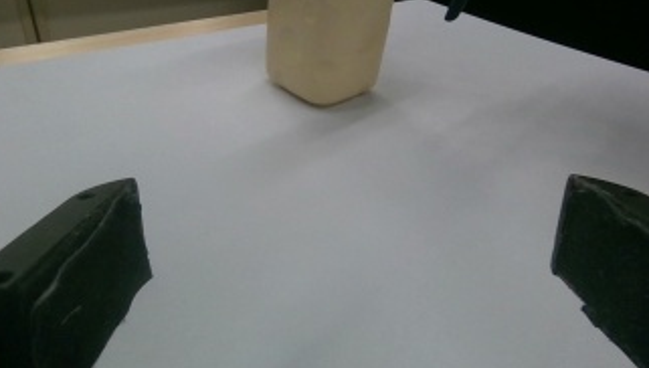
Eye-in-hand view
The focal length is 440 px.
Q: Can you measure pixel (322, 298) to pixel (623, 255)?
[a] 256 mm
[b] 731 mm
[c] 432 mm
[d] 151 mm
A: d
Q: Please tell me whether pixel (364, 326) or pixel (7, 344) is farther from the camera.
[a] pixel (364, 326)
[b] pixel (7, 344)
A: a
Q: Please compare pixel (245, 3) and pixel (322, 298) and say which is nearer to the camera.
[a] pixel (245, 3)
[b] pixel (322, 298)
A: b
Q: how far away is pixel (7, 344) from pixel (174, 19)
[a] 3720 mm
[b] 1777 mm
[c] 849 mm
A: b
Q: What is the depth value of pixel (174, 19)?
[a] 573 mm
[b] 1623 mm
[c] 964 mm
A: b
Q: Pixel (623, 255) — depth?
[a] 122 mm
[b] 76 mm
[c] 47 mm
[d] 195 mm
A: b
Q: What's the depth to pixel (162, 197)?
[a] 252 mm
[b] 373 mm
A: a
